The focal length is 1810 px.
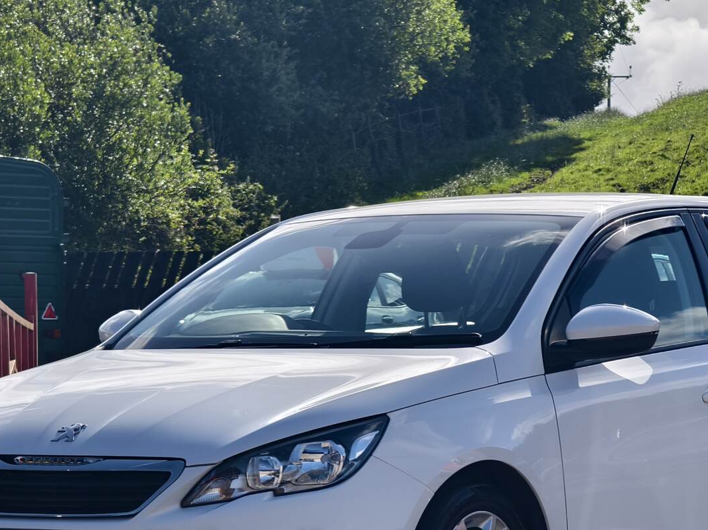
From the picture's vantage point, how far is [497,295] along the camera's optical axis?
617cm

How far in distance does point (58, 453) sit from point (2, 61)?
1120 inches

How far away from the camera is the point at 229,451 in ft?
17.1

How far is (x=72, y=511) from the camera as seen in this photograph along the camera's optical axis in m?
5.32

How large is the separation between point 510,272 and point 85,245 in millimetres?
29581

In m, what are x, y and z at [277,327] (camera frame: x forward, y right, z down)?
(6.38, -0.27, 0.22)

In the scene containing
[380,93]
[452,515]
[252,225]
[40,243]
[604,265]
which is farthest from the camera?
[380,93]

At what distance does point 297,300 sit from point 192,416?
123cm

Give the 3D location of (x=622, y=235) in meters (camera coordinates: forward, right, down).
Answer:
(6.62, 0.98, -0.11)

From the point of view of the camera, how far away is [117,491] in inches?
208

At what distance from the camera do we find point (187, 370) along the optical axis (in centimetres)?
591

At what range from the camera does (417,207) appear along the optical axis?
699 cm

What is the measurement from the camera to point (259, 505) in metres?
5.19

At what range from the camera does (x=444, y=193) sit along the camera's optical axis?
51156 millimetres

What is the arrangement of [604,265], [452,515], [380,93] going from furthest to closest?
[380,93] > [604,265] > [452,515]

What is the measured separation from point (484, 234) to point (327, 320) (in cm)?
66

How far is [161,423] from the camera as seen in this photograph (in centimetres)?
536

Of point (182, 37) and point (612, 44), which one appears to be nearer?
point (182, 37)

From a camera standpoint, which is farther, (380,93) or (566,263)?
(380,93)

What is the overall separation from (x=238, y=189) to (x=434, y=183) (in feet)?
40.6

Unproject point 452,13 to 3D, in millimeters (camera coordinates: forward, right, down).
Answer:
(54710, 2969, -7609)

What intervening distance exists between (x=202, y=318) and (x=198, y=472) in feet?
4.96

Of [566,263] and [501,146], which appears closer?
[566,263]
